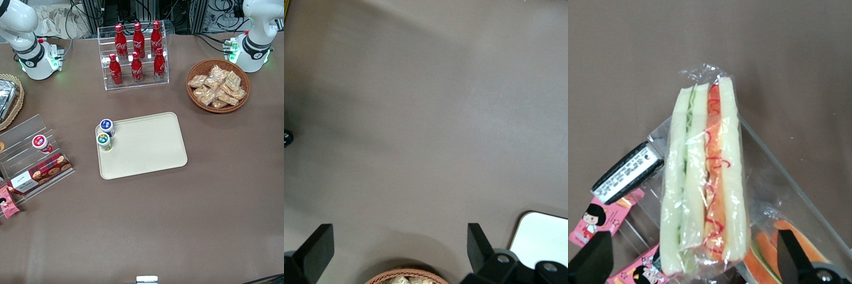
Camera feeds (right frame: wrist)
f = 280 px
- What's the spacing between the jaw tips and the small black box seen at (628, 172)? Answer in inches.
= 5.5
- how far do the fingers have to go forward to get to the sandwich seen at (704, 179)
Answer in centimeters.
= 2.6
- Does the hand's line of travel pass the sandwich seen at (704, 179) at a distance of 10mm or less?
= no
